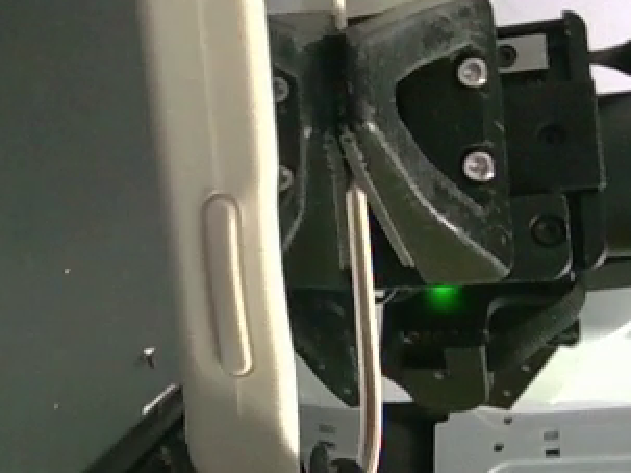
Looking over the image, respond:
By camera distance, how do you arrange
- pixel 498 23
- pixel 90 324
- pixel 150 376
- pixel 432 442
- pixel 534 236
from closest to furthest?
pixel 534 236
pixel 90 324
pixel 150 376
pixel 432 442
pixel 498 23

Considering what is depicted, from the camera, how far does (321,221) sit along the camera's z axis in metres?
0.163

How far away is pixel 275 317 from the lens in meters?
0.079

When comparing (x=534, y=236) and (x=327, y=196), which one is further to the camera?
(x=534, y=236)

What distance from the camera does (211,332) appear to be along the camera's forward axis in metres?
0.079

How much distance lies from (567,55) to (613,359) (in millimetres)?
162

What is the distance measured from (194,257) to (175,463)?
0.93 inches

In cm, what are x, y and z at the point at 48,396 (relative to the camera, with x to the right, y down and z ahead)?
(-11.6, 6.9, 34.7)

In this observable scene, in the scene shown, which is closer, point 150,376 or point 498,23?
point 150,376

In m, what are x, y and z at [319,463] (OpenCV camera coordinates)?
(0.000, 0.024, 0.087)

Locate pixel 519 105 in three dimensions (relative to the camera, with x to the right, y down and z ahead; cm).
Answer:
(5.0, -3.2, 20.5)

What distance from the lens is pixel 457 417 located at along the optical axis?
1.648 feet

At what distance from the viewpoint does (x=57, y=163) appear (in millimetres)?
363

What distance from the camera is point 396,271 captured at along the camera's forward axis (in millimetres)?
193

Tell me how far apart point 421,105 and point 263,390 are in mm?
115

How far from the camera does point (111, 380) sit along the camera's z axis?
1.326 feet

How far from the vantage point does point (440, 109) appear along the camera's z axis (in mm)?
182

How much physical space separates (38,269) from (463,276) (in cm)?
22.4

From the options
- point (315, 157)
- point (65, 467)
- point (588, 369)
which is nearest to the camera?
point (315, 157)

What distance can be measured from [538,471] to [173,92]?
0.443 meters

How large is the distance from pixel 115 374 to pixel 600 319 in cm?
23.0

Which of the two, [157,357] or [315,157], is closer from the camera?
[315,157]

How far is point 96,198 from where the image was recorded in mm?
397
